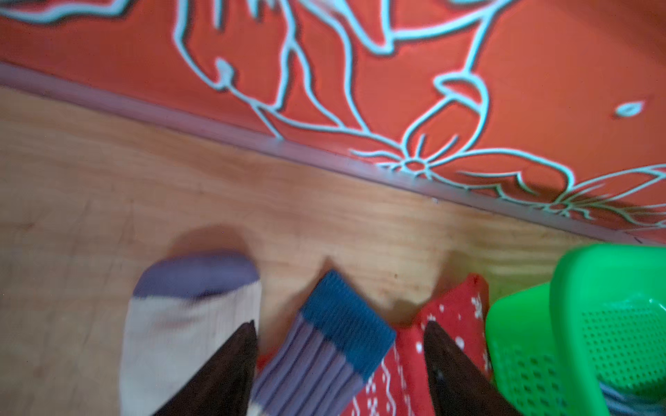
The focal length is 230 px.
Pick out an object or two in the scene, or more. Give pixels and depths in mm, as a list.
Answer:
- cream sock (188, 325): 160 mm

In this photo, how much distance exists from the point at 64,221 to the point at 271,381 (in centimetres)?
17.9

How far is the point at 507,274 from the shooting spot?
0.254 meters

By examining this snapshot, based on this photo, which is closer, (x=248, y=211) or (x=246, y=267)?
(x=246, y=267)

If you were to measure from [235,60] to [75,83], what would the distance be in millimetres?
151

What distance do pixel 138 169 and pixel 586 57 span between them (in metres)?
0.335

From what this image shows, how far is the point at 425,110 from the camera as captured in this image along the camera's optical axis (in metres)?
0.202

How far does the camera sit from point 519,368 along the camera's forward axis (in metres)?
0.175

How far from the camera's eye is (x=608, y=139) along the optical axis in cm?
21.5

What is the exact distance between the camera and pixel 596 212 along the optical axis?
32.6 cm

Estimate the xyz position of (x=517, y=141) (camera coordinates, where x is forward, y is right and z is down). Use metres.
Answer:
(0.227, 0.176, -0.055)

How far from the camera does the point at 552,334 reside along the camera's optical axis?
0.153 m

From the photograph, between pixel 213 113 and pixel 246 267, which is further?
pixel 213 113

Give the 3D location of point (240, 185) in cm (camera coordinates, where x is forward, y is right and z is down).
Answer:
(20.9, -8.5, -1.3)

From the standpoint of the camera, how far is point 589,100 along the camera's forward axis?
0.182m

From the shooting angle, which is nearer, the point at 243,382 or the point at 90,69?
the point at 243,382

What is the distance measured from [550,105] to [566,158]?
0.294 feet

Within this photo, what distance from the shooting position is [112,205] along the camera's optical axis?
0.574ft
